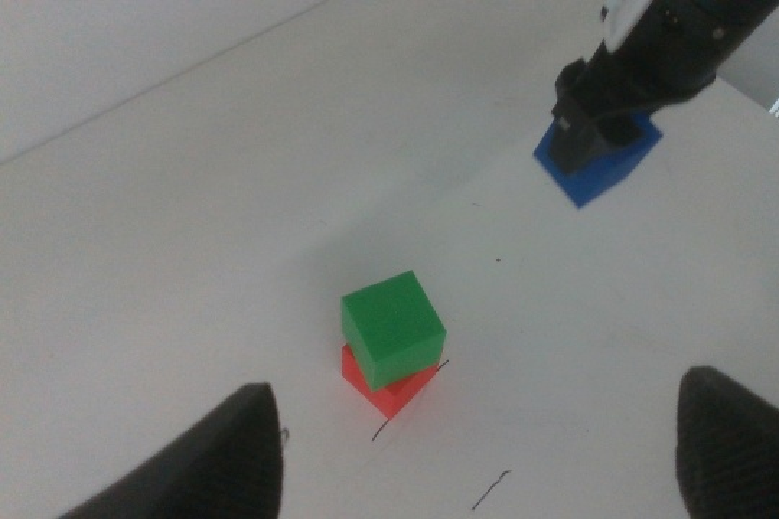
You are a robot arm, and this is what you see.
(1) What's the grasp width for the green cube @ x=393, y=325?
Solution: Roughly 6.1 centimetres.
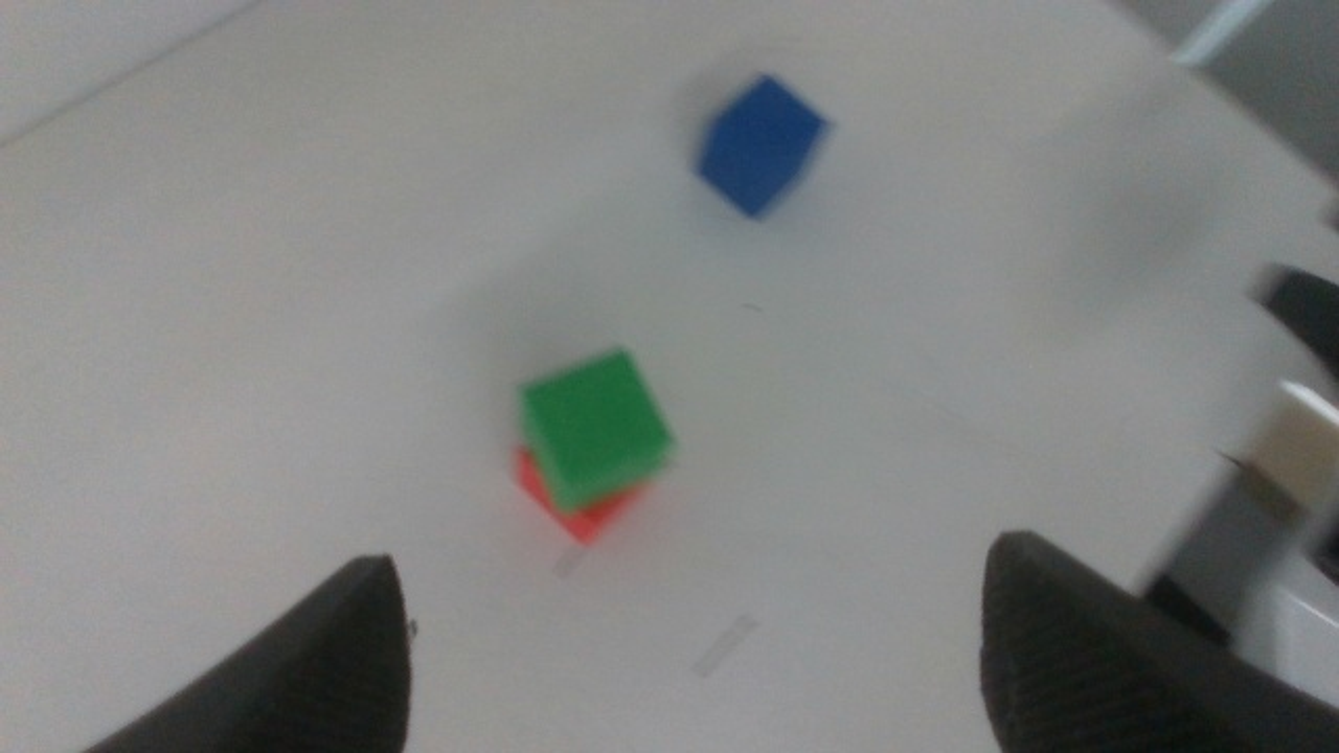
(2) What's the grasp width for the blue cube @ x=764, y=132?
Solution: Roughly 6.8 centimetres.
